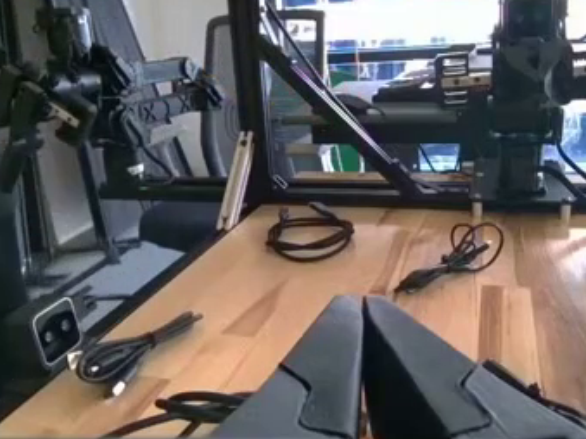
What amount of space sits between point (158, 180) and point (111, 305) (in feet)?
1.360

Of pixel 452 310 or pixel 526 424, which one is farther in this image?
pixel 452 310

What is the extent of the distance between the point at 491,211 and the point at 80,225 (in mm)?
3143

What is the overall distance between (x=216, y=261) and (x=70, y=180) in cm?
287.6

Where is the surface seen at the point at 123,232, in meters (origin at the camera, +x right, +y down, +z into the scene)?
(-0.987, 0.076, 3.311)

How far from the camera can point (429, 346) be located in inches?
3.15

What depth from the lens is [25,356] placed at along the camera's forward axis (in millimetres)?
434

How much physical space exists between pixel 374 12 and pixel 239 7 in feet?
9.238

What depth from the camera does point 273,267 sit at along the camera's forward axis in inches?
24.28

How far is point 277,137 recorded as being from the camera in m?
0.841

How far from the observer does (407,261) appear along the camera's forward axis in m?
0.604

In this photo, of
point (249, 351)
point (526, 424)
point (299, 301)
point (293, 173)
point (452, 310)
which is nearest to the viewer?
point (526, 424)

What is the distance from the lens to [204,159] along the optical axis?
2156mm

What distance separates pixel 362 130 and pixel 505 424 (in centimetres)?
72.0

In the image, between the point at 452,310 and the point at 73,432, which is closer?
the point at 73,432

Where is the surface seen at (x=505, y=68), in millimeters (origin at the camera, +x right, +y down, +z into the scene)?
(207, -147, 536)

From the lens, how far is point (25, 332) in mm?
428

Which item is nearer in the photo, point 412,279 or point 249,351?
point 249,351

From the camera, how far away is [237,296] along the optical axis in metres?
0.560

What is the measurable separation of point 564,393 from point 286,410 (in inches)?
14.90

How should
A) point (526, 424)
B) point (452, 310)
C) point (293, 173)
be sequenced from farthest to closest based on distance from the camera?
point (293, 173), point (452, 310), point (526, 424)

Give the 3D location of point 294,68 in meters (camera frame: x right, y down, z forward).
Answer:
(0.003, -0.204, 0.754)

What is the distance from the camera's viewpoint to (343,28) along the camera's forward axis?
3.420m
